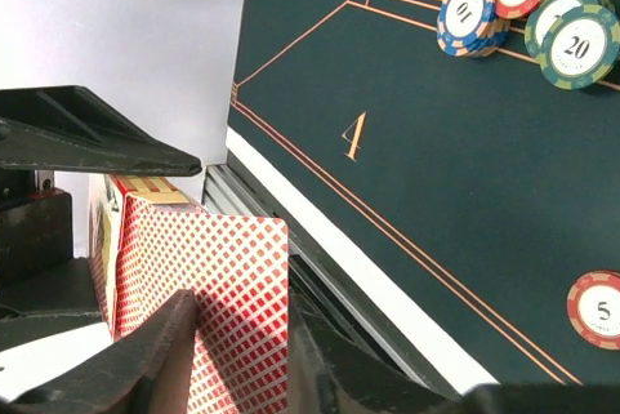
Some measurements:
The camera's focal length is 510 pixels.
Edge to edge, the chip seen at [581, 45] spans 3.8 cm.
